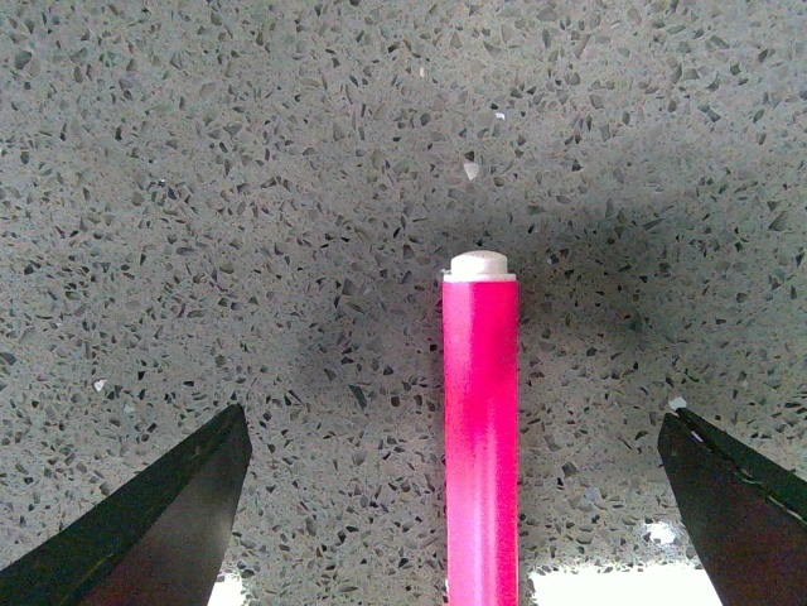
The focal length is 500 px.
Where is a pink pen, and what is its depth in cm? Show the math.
Position in the image: (481, 293)
Opposite edges: (445, 428), (517, 428)
Size in pixels = 517 - 445 = 72 px
Real size ~ 1.5 cm
Distance from the camera = focal length * real size / size in pixels = 500 * 1.5 / 72 = 10.4 cm
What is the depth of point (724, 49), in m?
0.104
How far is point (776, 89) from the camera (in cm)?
10.4
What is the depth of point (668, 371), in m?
0.109
